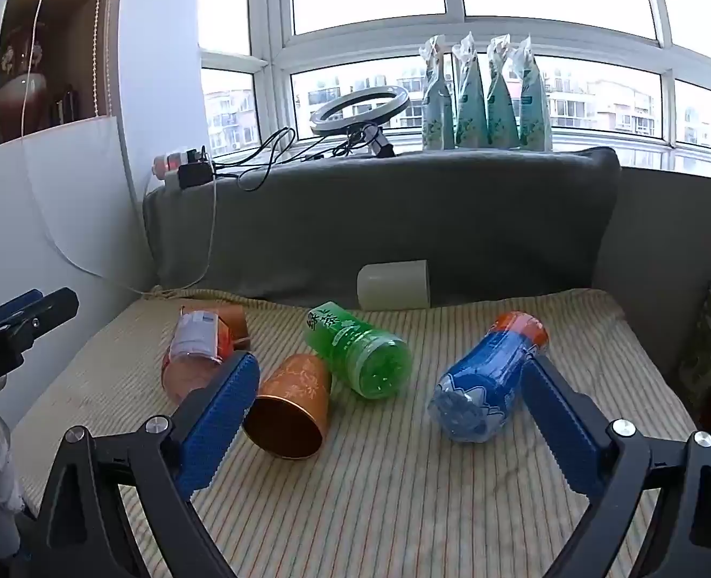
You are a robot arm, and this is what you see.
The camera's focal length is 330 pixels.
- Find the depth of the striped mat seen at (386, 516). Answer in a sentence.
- The camera sees the striped mat seen at (386, 516) at a depth of 197 mm.
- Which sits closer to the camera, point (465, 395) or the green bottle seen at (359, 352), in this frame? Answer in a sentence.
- Of point (465, 395) and the green bottle seen at (359, 352), the one in front from the camera's view is point (465, 395).
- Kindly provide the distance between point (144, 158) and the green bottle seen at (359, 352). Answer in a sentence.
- Point (144, 158) and the green bottle seen at (359, 352) are 654 mm apart.
